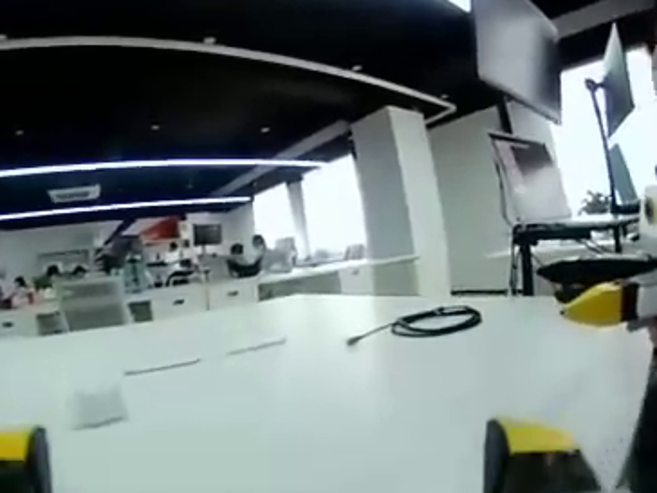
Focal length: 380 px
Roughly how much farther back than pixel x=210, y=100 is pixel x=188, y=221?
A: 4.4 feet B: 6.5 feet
B
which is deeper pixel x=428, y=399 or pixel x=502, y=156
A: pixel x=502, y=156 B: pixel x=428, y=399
A
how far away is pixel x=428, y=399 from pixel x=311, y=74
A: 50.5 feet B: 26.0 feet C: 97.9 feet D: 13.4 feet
D
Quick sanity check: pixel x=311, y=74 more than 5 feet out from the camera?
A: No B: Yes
B
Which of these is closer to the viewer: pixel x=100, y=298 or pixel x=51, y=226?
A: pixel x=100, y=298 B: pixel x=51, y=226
A
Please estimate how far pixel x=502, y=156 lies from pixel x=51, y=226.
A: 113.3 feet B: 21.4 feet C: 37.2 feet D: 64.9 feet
B
